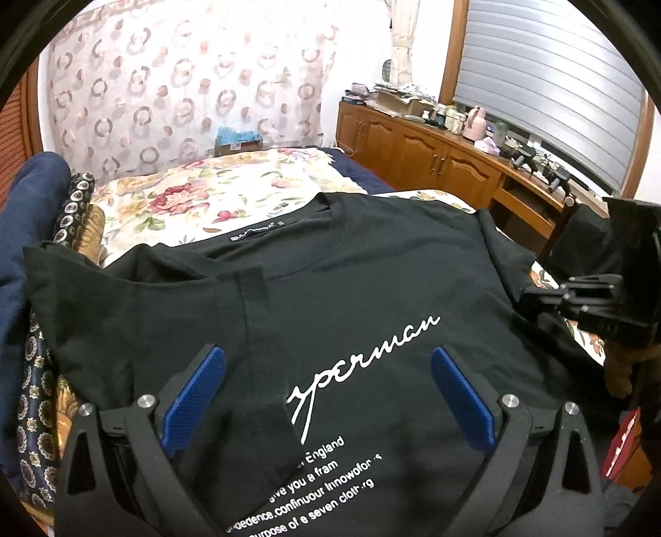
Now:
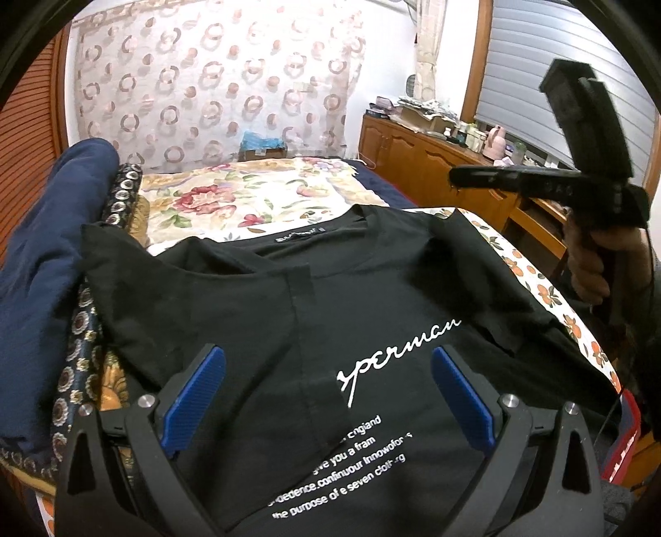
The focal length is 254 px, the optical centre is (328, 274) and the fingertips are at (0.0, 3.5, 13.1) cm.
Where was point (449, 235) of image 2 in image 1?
[426, 219]
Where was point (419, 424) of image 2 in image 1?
[390, 444]
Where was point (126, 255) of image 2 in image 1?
[70, 273]
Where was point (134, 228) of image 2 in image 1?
[85, 241]
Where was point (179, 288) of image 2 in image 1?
[127, 302]
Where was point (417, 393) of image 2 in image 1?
[391, 405]
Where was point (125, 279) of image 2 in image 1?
[69, 298]
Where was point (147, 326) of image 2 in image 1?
[94, 346]
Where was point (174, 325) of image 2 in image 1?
[124, 342]
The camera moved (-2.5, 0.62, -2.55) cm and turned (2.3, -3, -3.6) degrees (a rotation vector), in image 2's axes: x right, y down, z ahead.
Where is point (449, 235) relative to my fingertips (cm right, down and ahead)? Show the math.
Match in image 1: (426, 219)
Lens distortion: small
With the camera's turn undone = (426, 219) rotated by (-2.3, 3, 3.6) degrees = (444, 235)
Disparity in x = 444 - 449 = -5 px, too small to triangulate
Depth by eye ≈ 28.2 cm
Right of the camera ≈ 14.7 cm
Down from the camera ≈ -4.8 cm
From the fingertips = (right, down, depth) - fingertips = (14.7, -4.8, 28.2) - (0.0, 3.5, 13.1) = (14.7, -8.3, 15.1) cm
Between the fingers? no
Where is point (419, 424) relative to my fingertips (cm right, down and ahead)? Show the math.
Match in image 1: (390, 444)
Lens distortion: too large to triangulate
Depth by eye ≈ 14.4 cm
Right of the camera ≈ 6.3 cm
Down from the camera ≈ 10.3 cm
From the fingertips = (right, down, depth) - fingertips = (6.3, 10.3, 14.4) - (0.0, 3.5, 13.1) = (6.3, 6.8, 1.3) cm
Between the fingers? no
